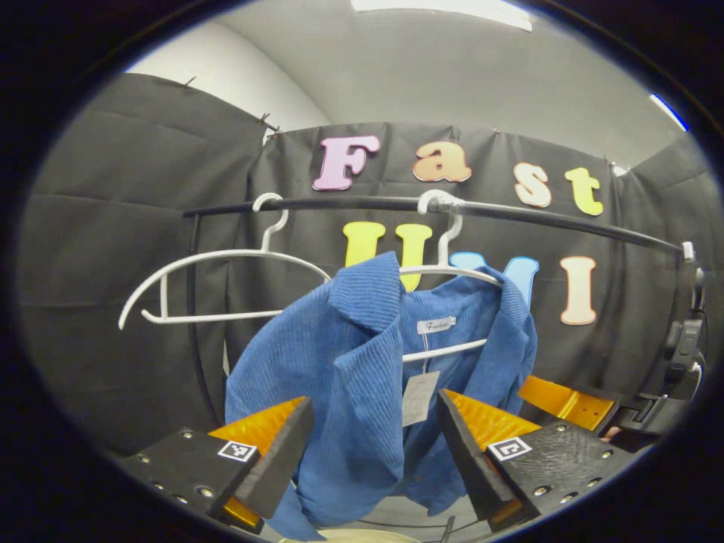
Checking: how far is the blue corduroy jacket near (359, 363) from my camera right now? (Unit: meters) Number only.
Answer:
0.167
From the blue corduroy jacket near (359, 363), how far is the black rail near (533, 215)? (Unit: meters) Number only.
Answer:
0.267
Please estimate how far point (461, 183) lies from point (440, 136). (Unit: meters) Number only.
Answer:
0.311
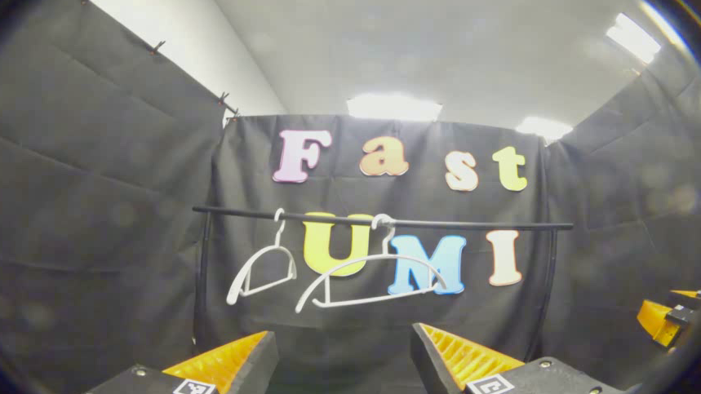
Checking: how far is point (494, 214) from my camera right now? (Unit: meters) Number only.
Answer:
1.203
From point (235, 243), how far is point (264, 316)? (Unit: meters) Number only.
Answer:
0.433
Please estimate how far point (522, 299) lies from point (494, 214). (Unit: meters) Number only.
Answer:
0.547
